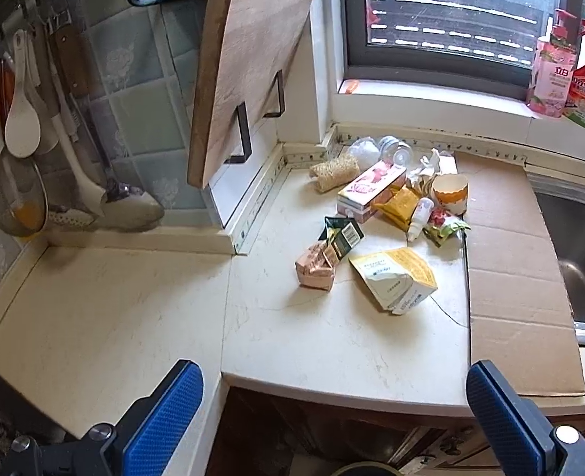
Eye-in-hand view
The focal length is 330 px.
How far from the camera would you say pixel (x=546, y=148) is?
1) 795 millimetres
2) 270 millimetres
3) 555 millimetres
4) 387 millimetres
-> 3)
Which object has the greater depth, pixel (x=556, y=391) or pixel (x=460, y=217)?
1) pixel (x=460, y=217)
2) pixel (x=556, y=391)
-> 1)
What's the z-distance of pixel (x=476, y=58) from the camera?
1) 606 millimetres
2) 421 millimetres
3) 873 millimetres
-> 1)
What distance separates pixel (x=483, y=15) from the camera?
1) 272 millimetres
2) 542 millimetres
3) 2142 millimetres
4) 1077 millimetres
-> 2)
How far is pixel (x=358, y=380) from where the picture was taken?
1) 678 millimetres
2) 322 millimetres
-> 2)
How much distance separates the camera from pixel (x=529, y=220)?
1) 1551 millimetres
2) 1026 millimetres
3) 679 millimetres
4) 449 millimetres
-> 4)
